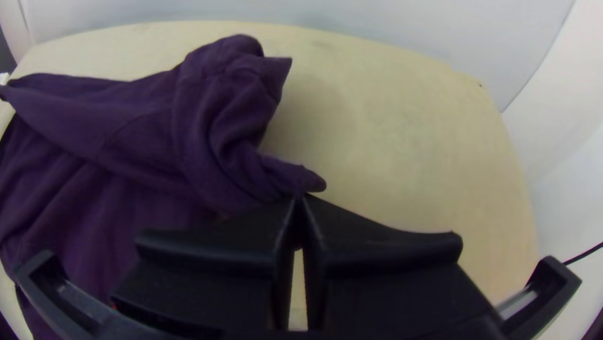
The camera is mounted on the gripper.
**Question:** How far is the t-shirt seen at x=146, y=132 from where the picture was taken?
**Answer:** About 13 cm.

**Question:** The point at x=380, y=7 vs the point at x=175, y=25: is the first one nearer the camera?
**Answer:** No.

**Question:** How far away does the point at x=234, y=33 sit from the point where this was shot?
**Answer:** About 26 cm.

